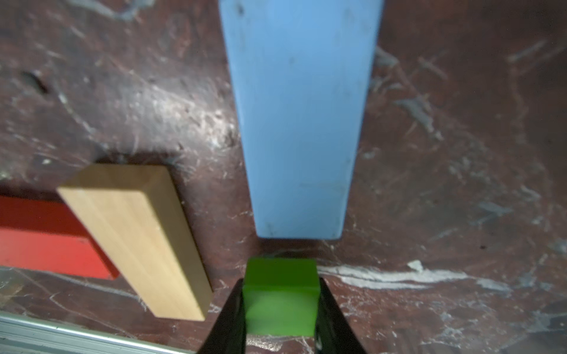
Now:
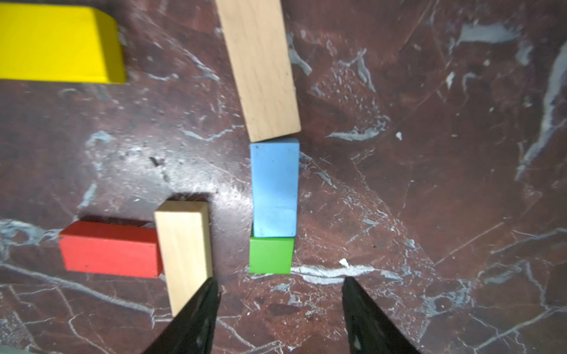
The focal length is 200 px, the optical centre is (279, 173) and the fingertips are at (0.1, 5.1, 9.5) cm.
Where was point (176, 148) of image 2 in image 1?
[64, 45]
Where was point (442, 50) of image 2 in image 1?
out of view
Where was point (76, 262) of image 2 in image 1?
out of view
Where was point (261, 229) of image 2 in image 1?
[270, 225]
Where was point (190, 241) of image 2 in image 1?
[143, 237]
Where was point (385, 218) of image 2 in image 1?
[532, 203]
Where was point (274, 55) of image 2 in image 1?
out of view
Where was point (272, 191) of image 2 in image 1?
[290, 159]
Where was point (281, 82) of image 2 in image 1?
out of view
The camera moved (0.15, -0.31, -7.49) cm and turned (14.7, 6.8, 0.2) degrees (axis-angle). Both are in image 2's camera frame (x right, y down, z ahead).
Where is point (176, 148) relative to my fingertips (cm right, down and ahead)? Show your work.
Match in image 1: (64, 45)
Lens distortion: small
Without the rotation = (64, 45) rotated by (-14.7, -6.8, -0.2) degrees = (39, 97)
Disparity in x = 39 - 176 = -137 px
Pixels from centre = 39 - 279 = -240 px
Depth = (focal length * move right - pixels from centre * move ahead) / disparity = (200 * 0.15 - (-240) * (-7.49)) / (-137) = (30 - 1797.6) / (-137) = -1767.6 / (-137) = 12.9 cm
Right of the camera = (x - centre x) * depth / focal length = (176 - 279) * 12.9 / 200 = -6.6 cm
Down from the camera = (y - centre y) * depth / focal length = (148 - 173) * 12.9 / 200 = -1.6 cm
Offset = (right, down, depth) - fingertips = (-6.6, -1.6, 12.9) - (0.1, 5.1, 9.5) = (-6.7, -6.7, 3.4) cm
Between the fingers? no
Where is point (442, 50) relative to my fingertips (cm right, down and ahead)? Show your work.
Match in image 1: out of view, so can't triangulate
Depth by eye: about 11.6 cm
Right of the camera: about 9.6 cm
Down from the camera: about -6.7 cm
Offset = (right, down, depth) - fingertips = (9.6, -6.7, 11.6) - (0.1, 5.1, 9.5) = (9.5, -11.8, 2.1) cm
Between the fingers? no
